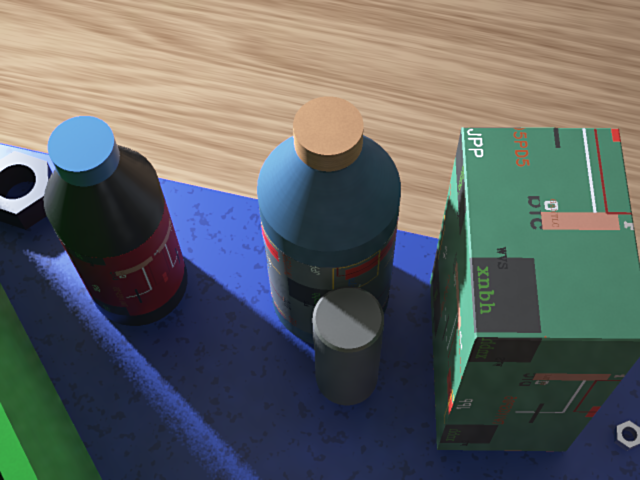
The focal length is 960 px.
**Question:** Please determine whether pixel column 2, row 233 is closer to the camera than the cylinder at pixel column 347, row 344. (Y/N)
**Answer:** N

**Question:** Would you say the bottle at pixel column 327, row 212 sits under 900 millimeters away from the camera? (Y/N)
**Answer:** Y

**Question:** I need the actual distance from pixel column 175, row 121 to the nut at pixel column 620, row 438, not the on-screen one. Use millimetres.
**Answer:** 971 millimeters

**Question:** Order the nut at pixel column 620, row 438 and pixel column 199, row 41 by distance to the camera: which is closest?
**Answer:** The nut at pixel column 620, row 438

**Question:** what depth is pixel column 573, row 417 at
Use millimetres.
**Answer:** 460 millimeters

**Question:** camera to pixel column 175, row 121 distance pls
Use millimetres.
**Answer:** 1367 millimeters

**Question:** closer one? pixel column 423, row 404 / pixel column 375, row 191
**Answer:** Pixel column 375, row 191

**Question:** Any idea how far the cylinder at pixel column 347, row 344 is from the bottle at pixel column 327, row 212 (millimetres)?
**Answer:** 68 millimeters

